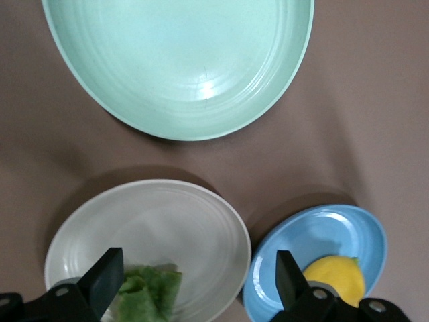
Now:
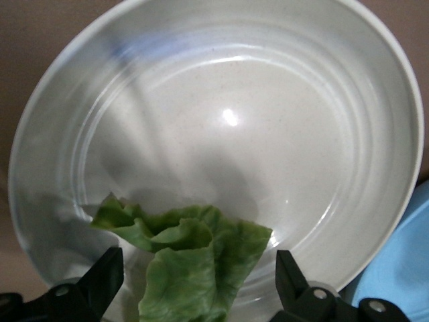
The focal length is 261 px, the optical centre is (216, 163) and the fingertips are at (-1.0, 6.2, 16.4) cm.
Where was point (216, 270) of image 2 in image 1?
[155, 299]
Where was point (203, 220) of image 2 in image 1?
[142, 275]
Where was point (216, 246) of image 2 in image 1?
[154, 287]
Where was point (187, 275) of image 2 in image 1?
[137, 306]
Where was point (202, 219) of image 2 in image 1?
[142, 274]
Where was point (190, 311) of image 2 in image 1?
out of view
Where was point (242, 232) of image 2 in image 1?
[166, 277]
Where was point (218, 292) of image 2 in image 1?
[158, 311]
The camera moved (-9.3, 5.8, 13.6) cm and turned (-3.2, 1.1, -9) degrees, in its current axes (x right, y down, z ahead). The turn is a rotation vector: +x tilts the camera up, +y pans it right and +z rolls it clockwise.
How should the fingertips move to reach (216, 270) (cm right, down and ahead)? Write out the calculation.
In image 1: (155, 299)
Lens distortion: small
Corrected for the turn = (155, 299) rotated by (3.2, -1.1, 9) degrees = (132, 270)
Parallax in x = 132 - 216 = -84 px
Pixels from centre = 132 - 216 = -84 px
Depth = (focal length · move right - pixels from centre · move ahead) / parallax = (261 · (-9.3) - (-84) · 13.6) / (-84) = (-2427.3 - (-1142.4)) / (-84) = -1284.9 / (-84) = 15.3 cm
Right of the camera = (x - centre x) · depth / focal length = (216 - 216) · 15.3 / 261 = 0.0 cm
Down from the camera = (y - centre y) · depth / focal length = (270 - 163) · 15.3 / 261 = 6.3 cm
From the fingertips = (right, down, depth) - fingertips = (0.0, 6.3, 15.3) - (-1.0, 6.2, 16.4) = (1.0, 0.1, -1.1) cm
Is that point where the fingertips would close? yes
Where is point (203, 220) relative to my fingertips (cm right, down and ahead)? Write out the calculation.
In image 1: (142, 275)
Lens distortion: small
Corrected for the turn = (142, 275) rotated by (3.2, -1.1, 9) degrees = (123, 246)
Parallax in x = 123 - 203 = -80 px
Pixels from centre = 123 - 216 = -93 px
Depth = (focal length · move right - pixels from centre · move ahead) / parallax = (261 · (-9.3) - (-93) · 13.6) / (-80) = (-2427.3 - (-1264.8)) / (-80) = -1162.5 / (-80) = 14.5 cm
Right of the camera = (x - centre x) · depth / focal length = (203 - 216) · 14.5 / 261 = -0.7 cm
Down from the camera = (y - centre y) · depth / focal length = (220 - 163) · 14.5 / 261 = 3.2 cm
From the fingertips = (right, down, depth) - fingertips = (-0.7, 3.2, 14.5) - (-1.0, 6.2, 16.4) = (0.3, -3.0, -1.9) cm
Is that point where the fingertips would close? no
